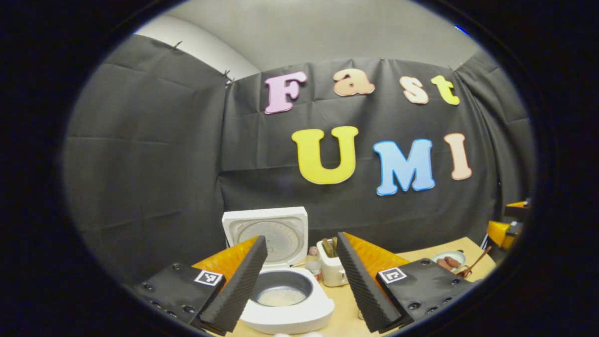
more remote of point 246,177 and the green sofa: not in view
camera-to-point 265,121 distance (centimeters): 95.7
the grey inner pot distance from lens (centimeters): 41.3
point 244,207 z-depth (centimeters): 94.7
